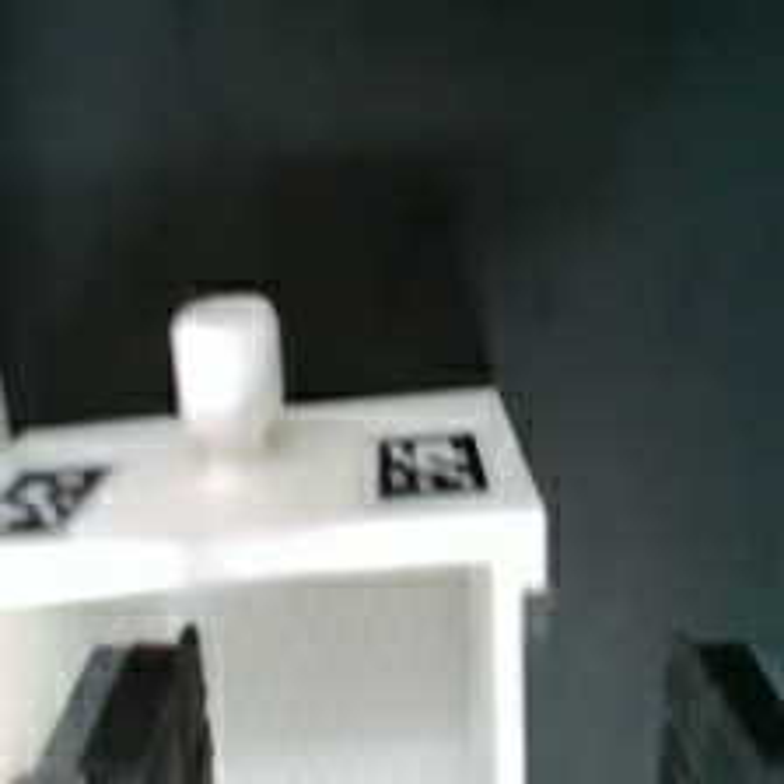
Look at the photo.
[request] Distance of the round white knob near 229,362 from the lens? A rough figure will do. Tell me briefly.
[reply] The round white knob near 229,362 appears at a camera distance of 10 cm.
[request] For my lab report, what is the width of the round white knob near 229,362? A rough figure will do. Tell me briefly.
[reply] The span of the round white knob near 229,362 from edge to edge is 2 cm.
